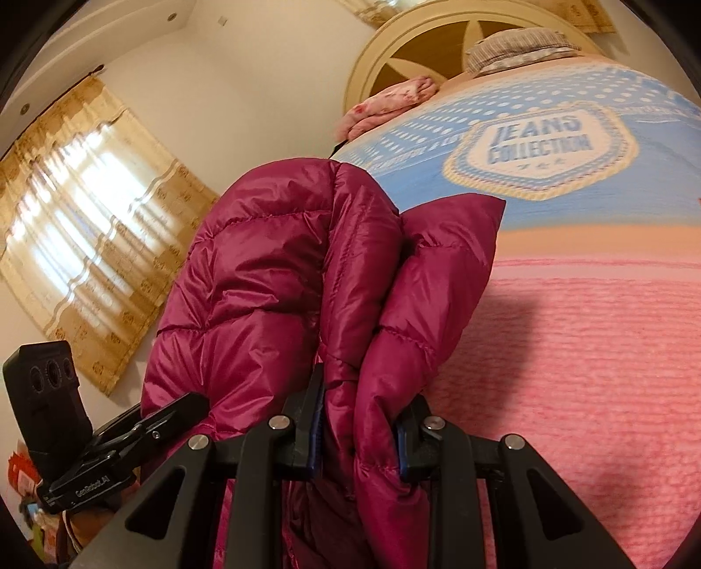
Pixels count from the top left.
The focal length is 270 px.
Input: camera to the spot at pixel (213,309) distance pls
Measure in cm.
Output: About 13 cm.
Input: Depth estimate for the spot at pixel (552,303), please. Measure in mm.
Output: About 150 mm.
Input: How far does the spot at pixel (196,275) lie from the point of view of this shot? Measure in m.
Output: About 0.14 m.
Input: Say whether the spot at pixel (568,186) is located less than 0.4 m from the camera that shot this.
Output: Yes.
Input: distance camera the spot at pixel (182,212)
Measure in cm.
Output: About 144 cm.
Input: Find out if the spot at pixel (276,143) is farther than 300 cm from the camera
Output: No.
